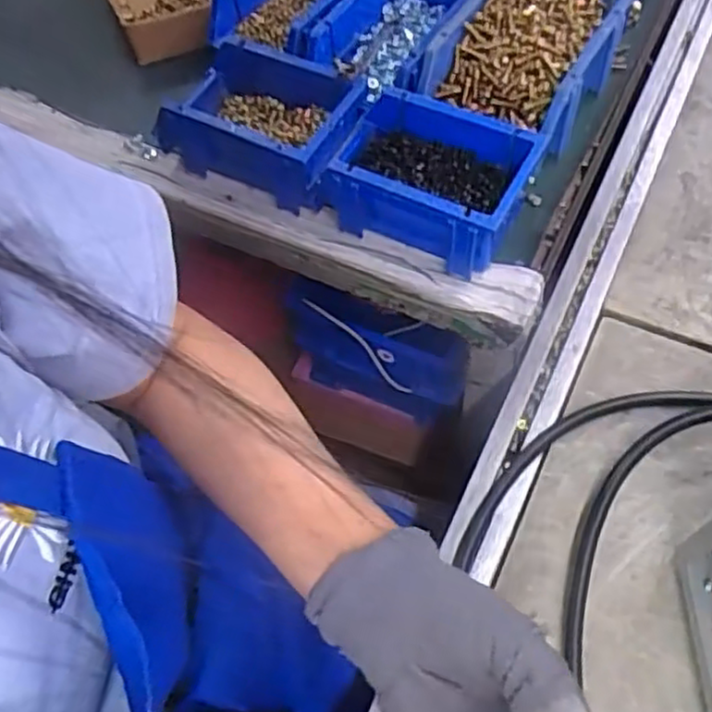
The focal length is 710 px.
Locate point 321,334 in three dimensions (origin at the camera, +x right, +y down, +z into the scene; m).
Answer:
(-0.038, -0.024, 0.773)

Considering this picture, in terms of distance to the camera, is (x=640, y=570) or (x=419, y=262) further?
(x=419, y=262)

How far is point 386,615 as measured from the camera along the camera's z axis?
0.305 m

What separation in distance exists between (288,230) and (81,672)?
380mm

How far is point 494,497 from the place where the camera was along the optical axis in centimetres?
48.9

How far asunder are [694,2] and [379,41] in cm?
34.3

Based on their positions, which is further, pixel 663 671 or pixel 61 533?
pixel 663 671

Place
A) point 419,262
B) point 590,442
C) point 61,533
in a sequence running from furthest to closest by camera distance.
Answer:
point 419,262 > point 590,442 > point 61,533

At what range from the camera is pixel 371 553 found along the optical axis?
0.319 meters

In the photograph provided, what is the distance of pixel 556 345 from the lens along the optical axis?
1.806 feet

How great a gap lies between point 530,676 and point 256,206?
0.442m

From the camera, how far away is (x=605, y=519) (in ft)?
1.550

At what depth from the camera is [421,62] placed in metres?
0.582

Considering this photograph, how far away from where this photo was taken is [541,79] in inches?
21.93

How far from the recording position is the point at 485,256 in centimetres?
54.2

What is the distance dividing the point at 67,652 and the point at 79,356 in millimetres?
116

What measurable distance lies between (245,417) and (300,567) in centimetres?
8.3

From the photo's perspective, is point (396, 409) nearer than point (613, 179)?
No

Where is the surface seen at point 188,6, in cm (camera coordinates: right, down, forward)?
(-16.8, -35.0, 71.6)

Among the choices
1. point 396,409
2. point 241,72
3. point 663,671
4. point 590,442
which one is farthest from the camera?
point 396,409

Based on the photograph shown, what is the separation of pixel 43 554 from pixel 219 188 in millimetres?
418

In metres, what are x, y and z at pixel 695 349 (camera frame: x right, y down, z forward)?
(0.258, -0.005, 0.531)

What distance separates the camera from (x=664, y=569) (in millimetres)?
457
